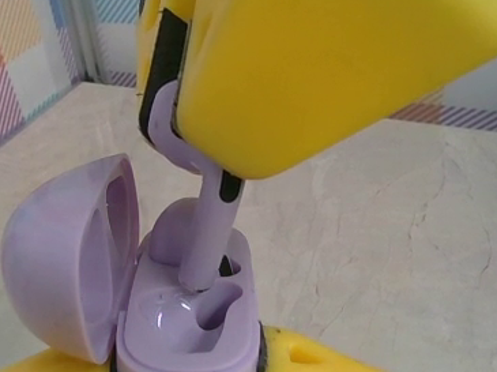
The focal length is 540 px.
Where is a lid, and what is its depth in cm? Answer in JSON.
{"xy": [71, 240], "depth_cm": 6.7}
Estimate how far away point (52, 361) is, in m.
0.073
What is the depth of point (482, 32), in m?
0.057
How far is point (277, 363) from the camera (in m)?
0.073
